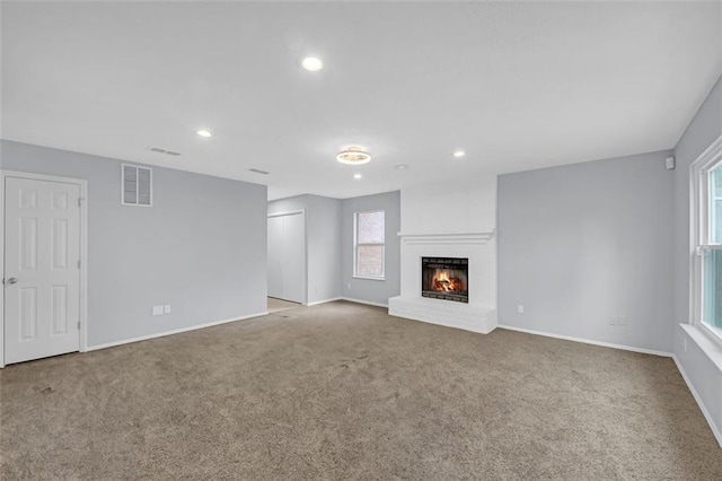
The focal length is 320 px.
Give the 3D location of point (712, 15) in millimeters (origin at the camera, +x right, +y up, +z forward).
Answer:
(1765, 1130, 1606)

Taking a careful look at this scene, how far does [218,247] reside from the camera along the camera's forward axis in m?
5.26

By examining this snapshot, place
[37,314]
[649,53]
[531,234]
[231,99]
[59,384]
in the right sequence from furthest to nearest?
[531,234]
[37,314]
[59,384]
[231,99]
[649,53]

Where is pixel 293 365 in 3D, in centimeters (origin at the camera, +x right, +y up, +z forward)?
(-74, -137, 351)

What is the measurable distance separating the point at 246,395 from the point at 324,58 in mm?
2723

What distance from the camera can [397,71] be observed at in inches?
83.4

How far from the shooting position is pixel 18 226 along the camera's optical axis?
3.53 metres

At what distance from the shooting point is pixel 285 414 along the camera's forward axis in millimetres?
2479

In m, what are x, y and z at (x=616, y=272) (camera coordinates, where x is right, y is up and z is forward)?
(3.27, -0.41, 4.10)

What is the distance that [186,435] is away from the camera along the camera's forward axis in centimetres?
221

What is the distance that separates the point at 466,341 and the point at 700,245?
2.57m

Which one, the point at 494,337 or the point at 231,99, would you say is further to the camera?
the point at 494,337

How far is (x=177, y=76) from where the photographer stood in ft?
7.10

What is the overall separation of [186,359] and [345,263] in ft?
14.2

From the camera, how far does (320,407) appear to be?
8.54 ft

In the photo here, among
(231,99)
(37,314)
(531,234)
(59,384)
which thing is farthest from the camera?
(531,234)

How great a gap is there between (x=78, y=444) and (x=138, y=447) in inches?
16.8

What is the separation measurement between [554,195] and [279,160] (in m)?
3.90

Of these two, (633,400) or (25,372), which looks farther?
(25,372)

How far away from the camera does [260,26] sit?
5.51 feet

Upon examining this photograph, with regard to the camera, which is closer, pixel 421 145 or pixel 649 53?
pixel 649 53

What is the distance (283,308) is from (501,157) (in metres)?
4.85

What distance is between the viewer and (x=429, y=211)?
5898mm
